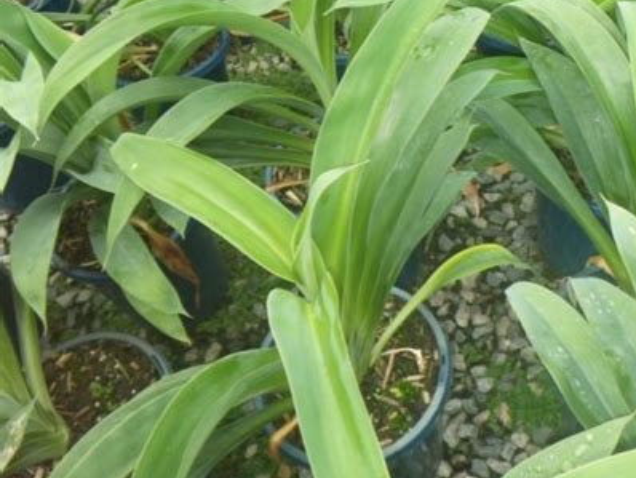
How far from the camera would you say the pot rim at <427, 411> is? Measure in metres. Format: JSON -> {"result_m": 1.41}
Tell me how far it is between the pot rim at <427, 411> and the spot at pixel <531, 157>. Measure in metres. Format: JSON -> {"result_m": 0.30}
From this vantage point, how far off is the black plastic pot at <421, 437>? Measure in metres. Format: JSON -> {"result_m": 1.39}
